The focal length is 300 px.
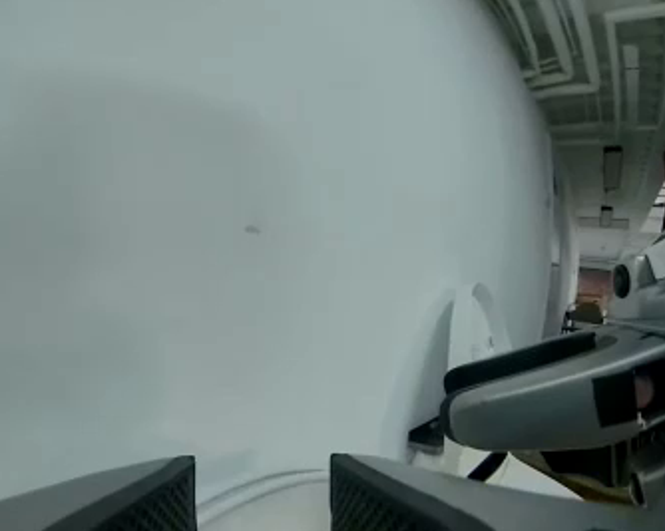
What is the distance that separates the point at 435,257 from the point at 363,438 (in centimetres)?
50.3

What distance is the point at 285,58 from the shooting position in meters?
0.469

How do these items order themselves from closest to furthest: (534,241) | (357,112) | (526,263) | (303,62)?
(303,62) → (357,112) → (526,263) → (534,241)

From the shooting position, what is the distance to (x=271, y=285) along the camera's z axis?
1.490 ft

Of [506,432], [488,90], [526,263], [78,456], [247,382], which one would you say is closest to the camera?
[506,432]

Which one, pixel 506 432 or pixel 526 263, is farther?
pixel 526 263

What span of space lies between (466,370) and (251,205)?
350mm

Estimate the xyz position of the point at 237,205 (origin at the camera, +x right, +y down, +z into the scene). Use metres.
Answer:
(-0.130, -0.087, 0.411)

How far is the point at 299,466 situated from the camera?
51.2cm

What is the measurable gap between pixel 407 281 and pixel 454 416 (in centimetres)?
63.3

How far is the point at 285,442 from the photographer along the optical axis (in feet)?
1.585

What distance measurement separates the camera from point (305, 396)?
512 mm

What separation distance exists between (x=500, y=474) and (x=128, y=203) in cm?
110.5

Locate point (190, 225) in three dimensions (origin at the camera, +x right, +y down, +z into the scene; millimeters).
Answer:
(-181, -56, 360)

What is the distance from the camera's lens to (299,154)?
0.491 metres

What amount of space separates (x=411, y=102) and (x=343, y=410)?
749mm

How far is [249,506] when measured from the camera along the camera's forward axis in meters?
0.184

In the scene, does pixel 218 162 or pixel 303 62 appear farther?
pixel 303 62

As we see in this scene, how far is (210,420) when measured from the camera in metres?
0.377

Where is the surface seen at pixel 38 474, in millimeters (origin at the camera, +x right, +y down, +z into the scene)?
(-349, 252, 200)

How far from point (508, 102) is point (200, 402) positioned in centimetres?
191.7

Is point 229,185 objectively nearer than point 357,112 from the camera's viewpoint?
Yes

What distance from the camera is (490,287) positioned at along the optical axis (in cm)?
120.8
